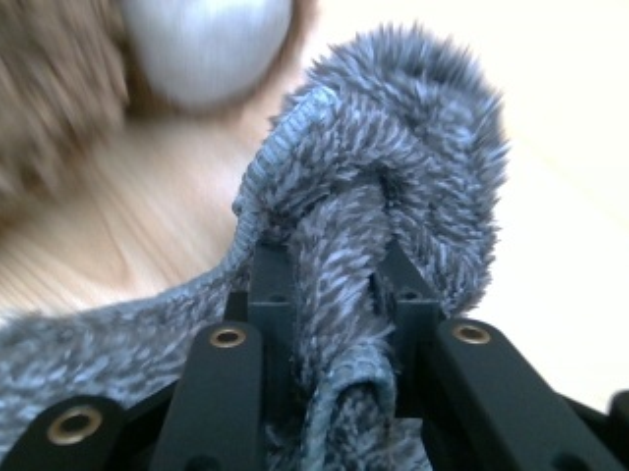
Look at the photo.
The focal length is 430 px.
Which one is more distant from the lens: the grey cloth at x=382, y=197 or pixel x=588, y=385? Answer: The more distant is pixel x=588, y=385.
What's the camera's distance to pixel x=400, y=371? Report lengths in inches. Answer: About 3.1 in.
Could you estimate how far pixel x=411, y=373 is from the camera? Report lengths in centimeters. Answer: Around 7.8 cm.
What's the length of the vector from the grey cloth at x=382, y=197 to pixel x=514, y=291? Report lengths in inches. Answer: ~3.0 in
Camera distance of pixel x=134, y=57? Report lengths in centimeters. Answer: Looks like 13.6 cm.
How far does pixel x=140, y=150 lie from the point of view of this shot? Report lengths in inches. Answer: The camera is 5.2 in from pixel x=140, y=150.
